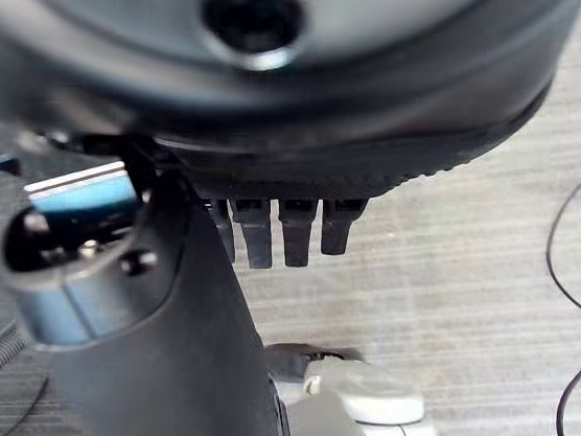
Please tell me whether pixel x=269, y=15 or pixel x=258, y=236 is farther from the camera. pixel x=258, y=236
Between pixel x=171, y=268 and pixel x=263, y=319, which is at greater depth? pixel x=263, y=319
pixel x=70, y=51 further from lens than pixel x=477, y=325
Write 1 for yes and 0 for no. 0
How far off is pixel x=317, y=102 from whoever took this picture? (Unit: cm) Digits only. 5
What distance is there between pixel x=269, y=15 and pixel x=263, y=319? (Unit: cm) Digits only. 64
